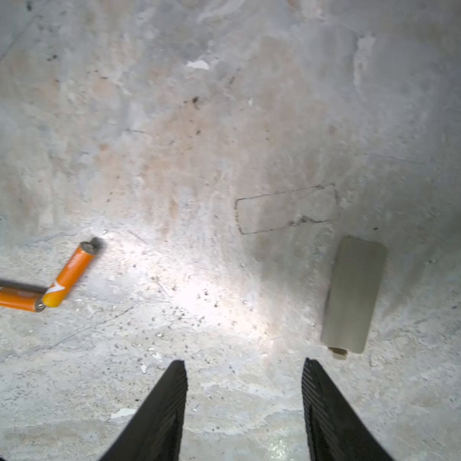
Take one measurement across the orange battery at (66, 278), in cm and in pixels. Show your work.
True size: about 4.4 cm
Edges: (47, 306), (91, 244)
Size in pixels = sqrt((91 - 47)^2 + (306 - 244)^2) = 76 px
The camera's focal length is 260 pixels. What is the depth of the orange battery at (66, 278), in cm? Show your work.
Distance from the camera = focal length * true size / size in pixels = 260 * 4.4 / 76 = 15.1 cm
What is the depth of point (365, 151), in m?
0.131
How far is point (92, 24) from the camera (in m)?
0.134
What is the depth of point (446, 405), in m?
0.149
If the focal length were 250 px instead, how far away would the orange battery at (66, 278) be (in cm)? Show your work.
Distance from the camera = focal length * true size / size in pixels = 250 * 4.4 / 76 = 14.5 cm
